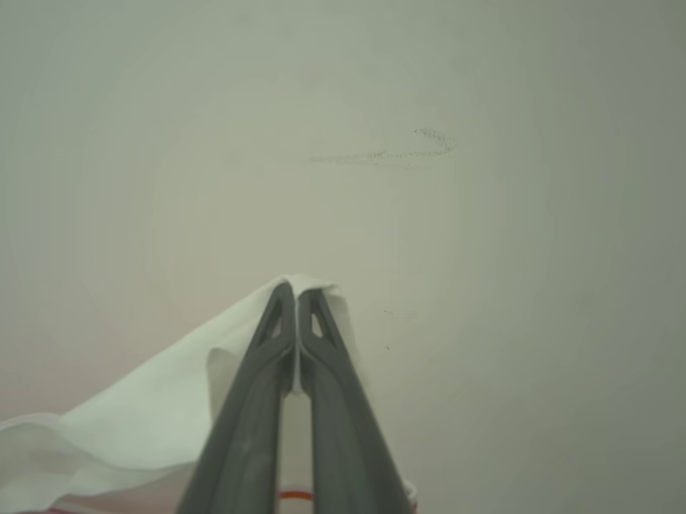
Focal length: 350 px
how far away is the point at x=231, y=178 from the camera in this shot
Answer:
The z-distance from the camera to the point at x=231, y=178 is 29.0 cm.
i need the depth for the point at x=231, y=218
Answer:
As far as I can tell, the point at x=231, y=218 is 29.7 cm from the camera.
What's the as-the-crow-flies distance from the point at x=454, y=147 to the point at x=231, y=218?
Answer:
A string stretched from the point at x=454, y=147 to the point at x=231, y=218 would measure 19.0 cm.
